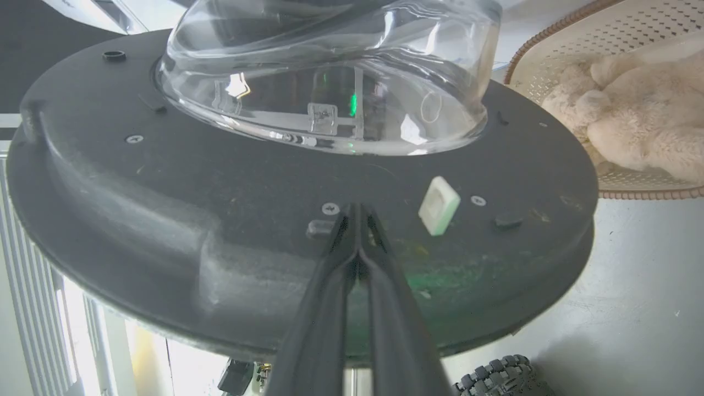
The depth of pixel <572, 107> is 14.1 inches.
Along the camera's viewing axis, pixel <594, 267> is 18.3 inches out.
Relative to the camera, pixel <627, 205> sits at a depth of 16.2 inches.
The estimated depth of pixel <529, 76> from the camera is 17.5 inches.
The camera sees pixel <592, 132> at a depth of 14.4 inches.
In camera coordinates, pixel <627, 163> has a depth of 13.4 inches.
